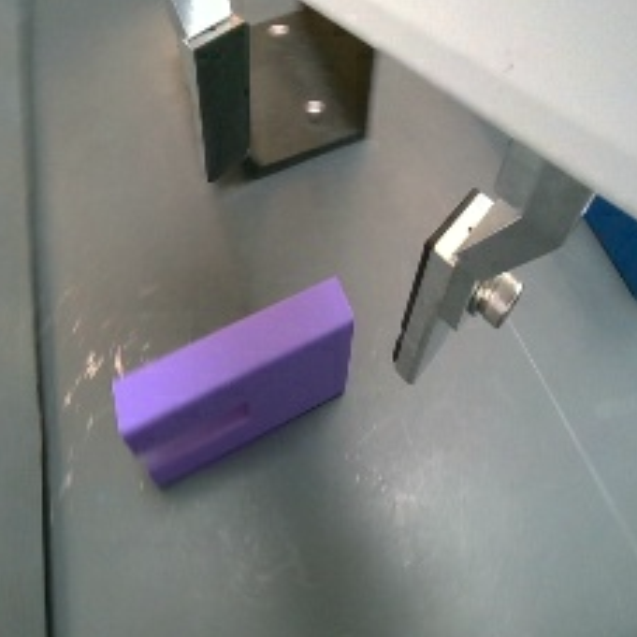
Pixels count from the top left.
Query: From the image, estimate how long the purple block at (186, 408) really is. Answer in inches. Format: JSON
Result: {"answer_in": 3.8}
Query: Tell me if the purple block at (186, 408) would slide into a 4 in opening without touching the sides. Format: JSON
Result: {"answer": true}
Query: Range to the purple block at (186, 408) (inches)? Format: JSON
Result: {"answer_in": 6.8}
